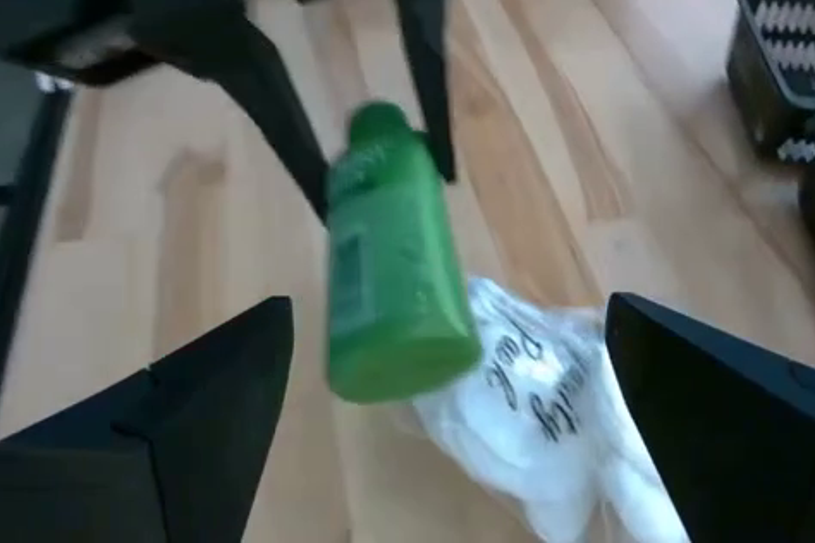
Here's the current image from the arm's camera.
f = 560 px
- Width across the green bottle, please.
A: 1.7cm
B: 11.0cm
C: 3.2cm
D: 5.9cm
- C
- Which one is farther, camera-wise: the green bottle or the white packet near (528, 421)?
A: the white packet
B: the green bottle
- A
